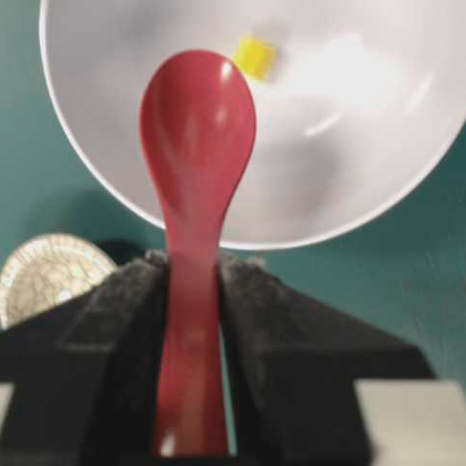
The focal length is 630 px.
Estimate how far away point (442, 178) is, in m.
0.27
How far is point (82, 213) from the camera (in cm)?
29.7
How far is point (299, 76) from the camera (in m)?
0.27
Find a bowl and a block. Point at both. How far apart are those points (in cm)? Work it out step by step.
Bowl: pixel (382, 165), depth ≈ 23.2 cm
Block: pixel (253, 57), depth ≈ 25.9 cm
Gap in the image plane ≈ 6.6 cm
Depth gap = 25.9 - 23.2 = 2.7 cm
Total distance = sqrt(gap in the image plane^2 + depth gap^2) = sqrt(6.6^2 + 2.7^2) = 7.1 cm
